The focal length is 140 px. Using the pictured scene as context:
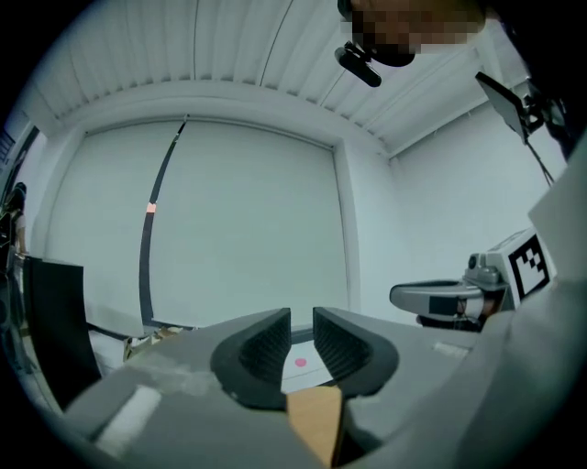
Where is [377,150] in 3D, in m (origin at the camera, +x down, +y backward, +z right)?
(-1.213, -1.592, 1.156)

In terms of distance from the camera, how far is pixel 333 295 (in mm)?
1163

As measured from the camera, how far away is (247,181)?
1095 mm

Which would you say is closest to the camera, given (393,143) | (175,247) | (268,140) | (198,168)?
(175,247)

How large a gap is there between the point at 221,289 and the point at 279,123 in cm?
168.0

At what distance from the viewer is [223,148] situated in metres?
1.063

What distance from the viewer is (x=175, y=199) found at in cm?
88.0

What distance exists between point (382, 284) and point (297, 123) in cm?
188.9

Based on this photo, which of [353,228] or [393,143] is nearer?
[353,228]

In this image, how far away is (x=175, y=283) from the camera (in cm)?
80.7

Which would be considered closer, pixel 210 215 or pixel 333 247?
pixel 210 215

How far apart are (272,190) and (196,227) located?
69.3 centimetres

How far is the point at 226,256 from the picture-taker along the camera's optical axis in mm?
957

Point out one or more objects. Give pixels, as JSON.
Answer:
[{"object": "tabletop", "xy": [316, 421]}]

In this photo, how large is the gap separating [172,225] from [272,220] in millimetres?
803

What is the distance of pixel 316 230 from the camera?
1.231 meters

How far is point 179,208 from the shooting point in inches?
34.85

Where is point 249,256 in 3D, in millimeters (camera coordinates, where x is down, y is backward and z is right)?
(157, -1010, -345)
